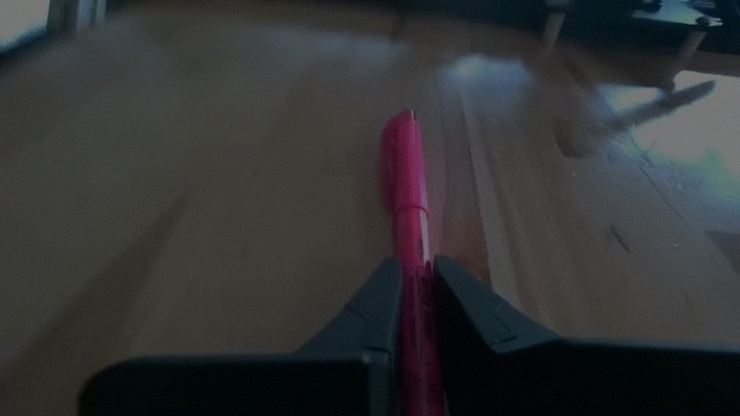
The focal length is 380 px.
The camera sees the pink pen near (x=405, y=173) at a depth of 108mm.
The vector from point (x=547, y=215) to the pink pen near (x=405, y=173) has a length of 45mm.
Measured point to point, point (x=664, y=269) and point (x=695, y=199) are 46mm apart.
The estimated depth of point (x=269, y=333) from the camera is 76mm.
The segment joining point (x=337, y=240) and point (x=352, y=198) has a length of 17mm.
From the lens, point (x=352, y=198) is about 108mm away.
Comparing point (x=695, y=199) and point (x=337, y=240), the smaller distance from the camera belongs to point (x=337, y=240).
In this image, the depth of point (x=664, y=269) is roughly 103mm.
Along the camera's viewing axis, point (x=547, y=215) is 113mm out.
